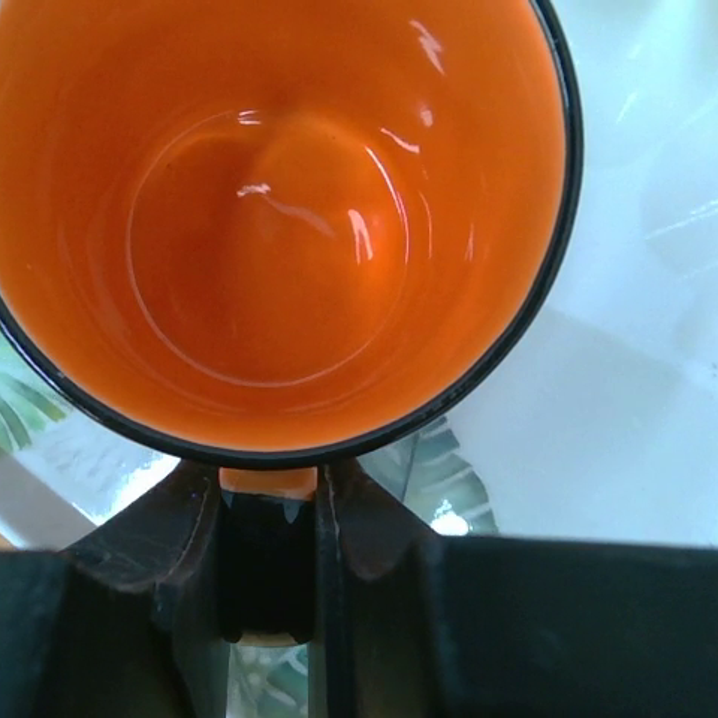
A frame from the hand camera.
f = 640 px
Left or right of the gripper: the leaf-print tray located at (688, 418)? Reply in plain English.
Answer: From the hand's current position, the leaf-print tray located at (688, 418) is to the right.
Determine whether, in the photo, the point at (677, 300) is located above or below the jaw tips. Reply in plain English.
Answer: In the photo, the point at (677, 300) is above the jaw tips.
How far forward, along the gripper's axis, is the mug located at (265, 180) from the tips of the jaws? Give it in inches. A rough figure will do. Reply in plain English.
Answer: To be level with the mug located at (265, 180), the gripper must still advance 2 inches.
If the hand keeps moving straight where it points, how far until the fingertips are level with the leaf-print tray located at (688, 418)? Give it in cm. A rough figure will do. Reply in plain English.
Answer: Counting only the direction the gripper points, the leaf-print tray located at (688, 418) is ahead of the jaw tips by 1 centimeter.
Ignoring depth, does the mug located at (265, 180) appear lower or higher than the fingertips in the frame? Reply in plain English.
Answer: The mug located at (265, 180) is higher in the frame.
